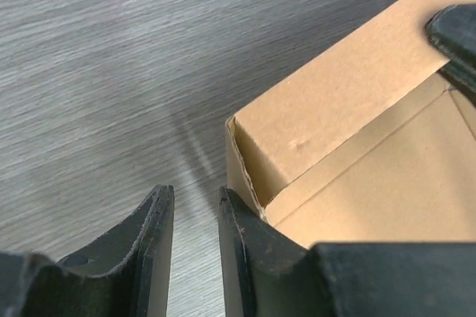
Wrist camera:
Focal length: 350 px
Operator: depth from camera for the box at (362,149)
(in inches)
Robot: That's 9.6 in.
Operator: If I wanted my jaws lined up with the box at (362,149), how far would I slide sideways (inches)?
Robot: My estimate is 4.5 in right.
